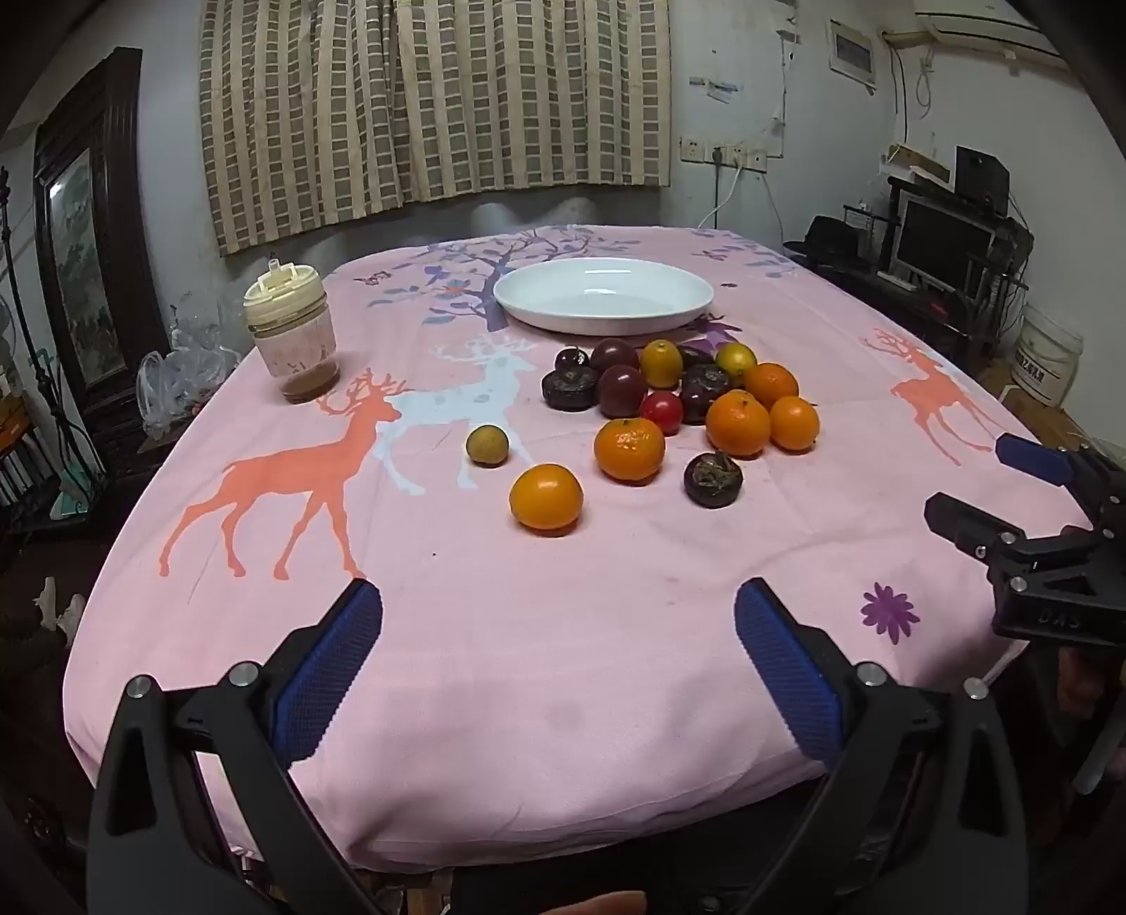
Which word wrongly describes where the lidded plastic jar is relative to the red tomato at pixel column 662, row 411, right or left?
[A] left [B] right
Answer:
[B]
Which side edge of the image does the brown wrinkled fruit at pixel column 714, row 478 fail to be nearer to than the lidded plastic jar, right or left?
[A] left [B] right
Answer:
[A]
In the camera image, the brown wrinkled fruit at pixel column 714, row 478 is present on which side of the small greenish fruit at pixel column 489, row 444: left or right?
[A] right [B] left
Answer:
[A]
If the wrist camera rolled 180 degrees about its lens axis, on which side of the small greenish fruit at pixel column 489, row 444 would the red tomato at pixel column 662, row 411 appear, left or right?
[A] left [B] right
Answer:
[A]
